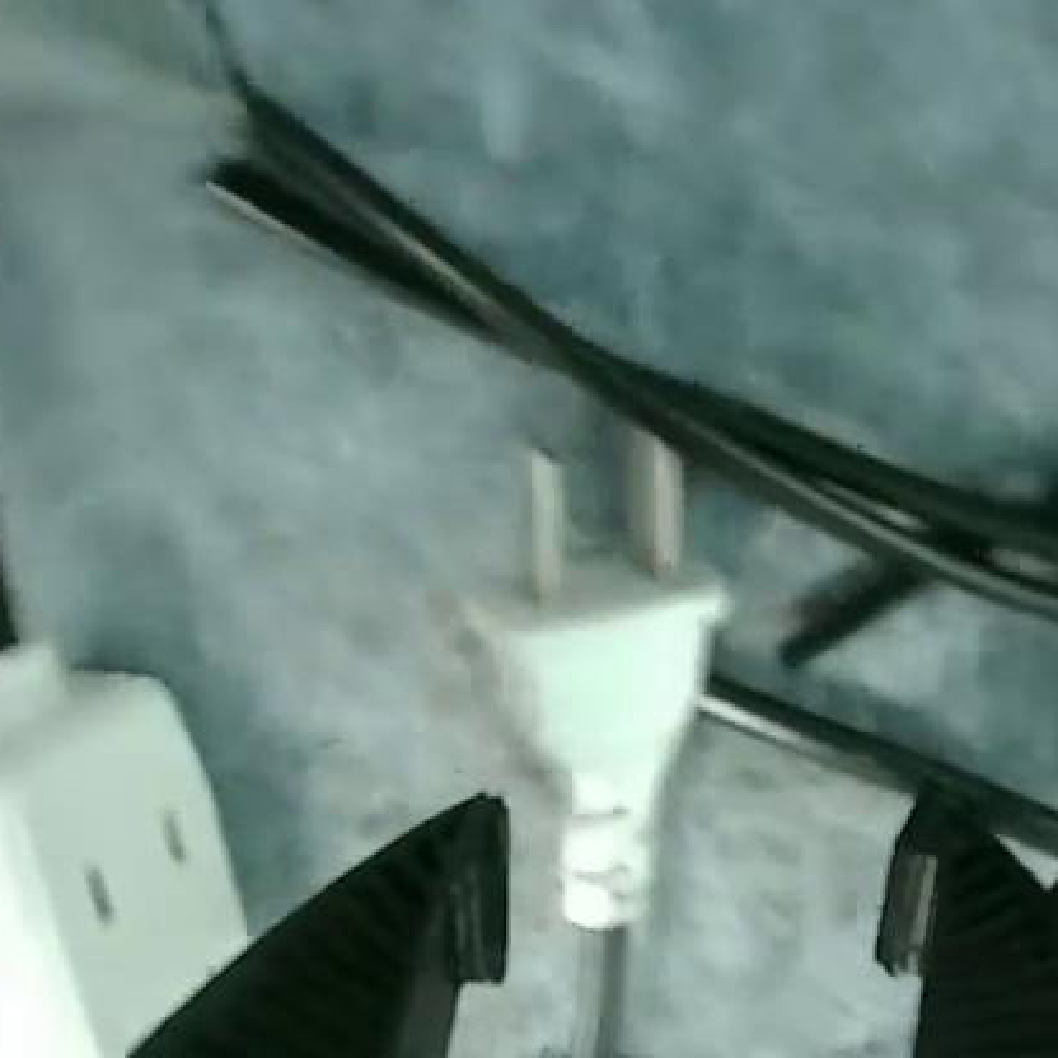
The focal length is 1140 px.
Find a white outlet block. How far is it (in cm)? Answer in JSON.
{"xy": [67, 891], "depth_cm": 12.9}
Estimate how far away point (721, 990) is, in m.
0.153
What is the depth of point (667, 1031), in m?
0.158
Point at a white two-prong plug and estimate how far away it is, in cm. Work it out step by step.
Position in the image: (604, 642)
Edges: (511, 709), (707, 652)
Size in pixels = √((707 - 511)² + (709 - 652)²) = 204 px
True size ≈ 2.4 cm
Depth = focal length · true size / size in pixels = 1140 · 2.4 / 204 = 13.4 cm
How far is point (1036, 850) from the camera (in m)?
0.137
